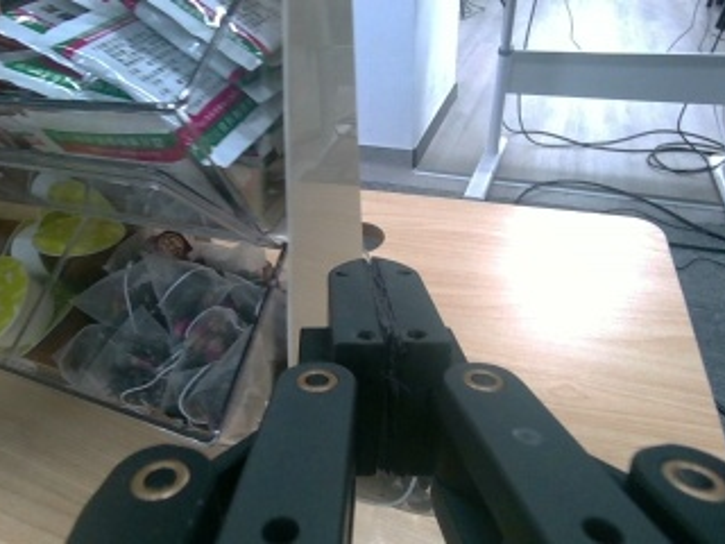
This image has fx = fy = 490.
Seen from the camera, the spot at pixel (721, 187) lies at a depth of 164.7 centimeters.
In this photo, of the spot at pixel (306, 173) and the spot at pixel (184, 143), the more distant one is the spot at pixel (306, 173).
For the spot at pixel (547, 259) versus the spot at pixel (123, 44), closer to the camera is the spot at pixel (123, 44).
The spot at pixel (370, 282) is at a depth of 11.4 centimeters.
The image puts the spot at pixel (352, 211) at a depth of 28.4 centimeters.
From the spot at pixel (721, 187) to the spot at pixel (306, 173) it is 185.6 centimeters.
